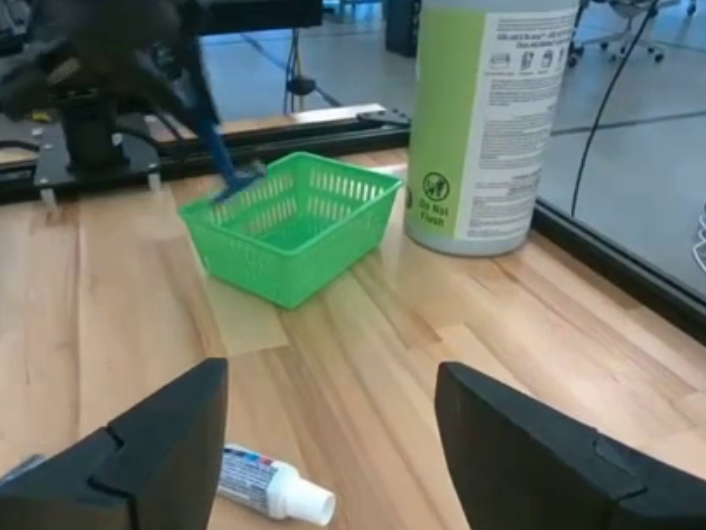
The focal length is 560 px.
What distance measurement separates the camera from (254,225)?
465 mm

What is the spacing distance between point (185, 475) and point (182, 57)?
11.97 inches

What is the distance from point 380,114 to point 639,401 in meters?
0.50

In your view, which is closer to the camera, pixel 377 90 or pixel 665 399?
pixel 665 399

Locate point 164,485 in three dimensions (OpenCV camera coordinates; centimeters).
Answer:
(-2.3, 2.8, 6.7)

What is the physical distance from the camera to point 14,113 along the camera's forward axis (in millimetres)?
299

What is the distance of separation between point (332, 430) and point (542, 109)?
273 mm

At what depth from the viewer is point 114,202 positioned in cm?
54.7

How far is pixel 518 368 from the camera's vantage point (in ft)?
1.17

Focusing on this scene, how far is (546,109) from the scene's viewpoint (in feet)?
1.38

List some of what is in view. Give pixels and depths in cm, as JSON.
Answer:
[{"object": "white tube", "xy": [280, 487], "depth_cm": 24.7}]

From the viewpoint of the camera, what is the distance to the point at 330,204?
1.606 feet

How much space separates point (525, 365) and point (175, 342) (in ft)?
0.74

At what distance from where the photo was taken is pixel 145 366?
340 millimetres

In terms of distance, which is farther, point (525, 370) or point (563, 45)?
point (563, 45)

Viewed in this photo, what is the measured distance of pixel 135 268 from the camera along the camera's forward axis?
441 millimetres

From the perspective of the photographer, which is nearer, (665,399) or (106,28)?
(106,28)

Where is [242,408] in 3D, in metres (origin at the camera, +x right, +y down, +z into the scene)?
(-0.064, 0.083, 0.316)
